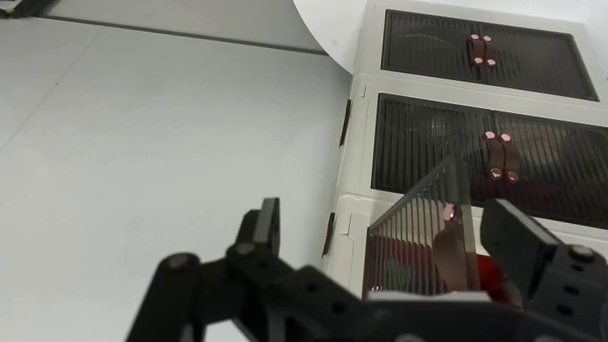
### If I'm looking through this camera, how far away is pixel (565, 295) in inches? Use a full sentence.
Along the camera's viewing axis, pixel (565, 295) is 3.5 inches out.

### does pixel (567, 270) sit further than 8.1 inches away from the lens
No.

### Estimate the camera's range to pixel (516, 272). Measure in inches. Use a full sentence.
Pixel (516, 272) is at a depth of 5.3 inches.

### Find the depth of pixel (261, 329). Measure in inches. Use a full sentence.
From the lens, pixel (261, 329) is about 4.4 inches away.

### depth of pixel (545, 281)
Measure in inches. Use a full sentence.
Pixel (545, 281) is at a depth of 3.8 inches.

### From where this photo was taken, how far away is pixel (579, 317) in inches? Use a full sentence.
In camera coordinates, pixel (579, 317) has a depth of 3.3 inches.

